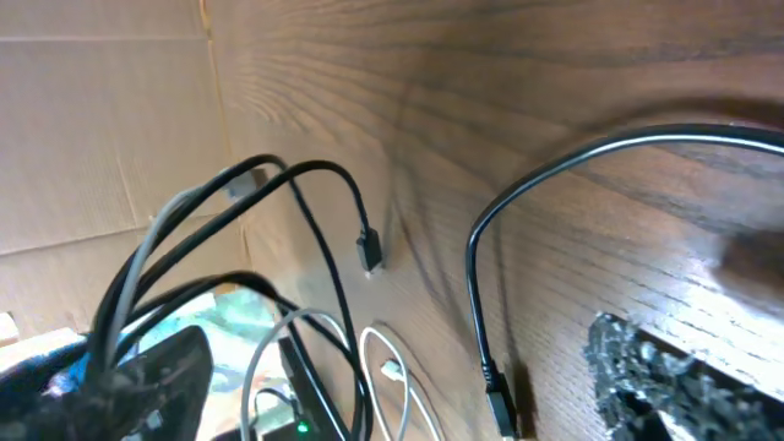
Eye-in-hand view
left or right the wood grain: right
